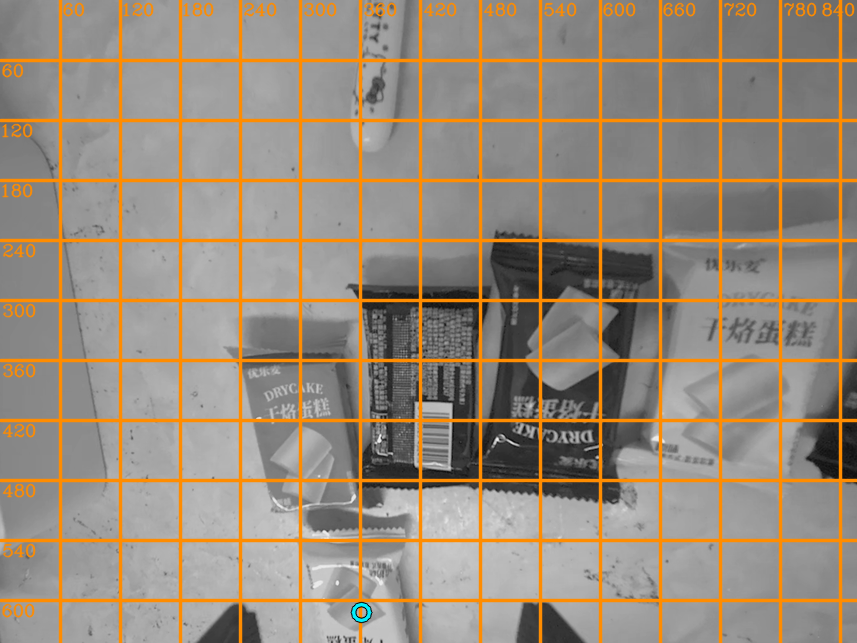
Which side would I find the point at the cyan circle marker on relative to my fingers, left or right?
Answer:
Left.
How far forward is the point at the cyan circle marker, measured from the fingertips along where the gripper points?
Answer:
6.3cm.
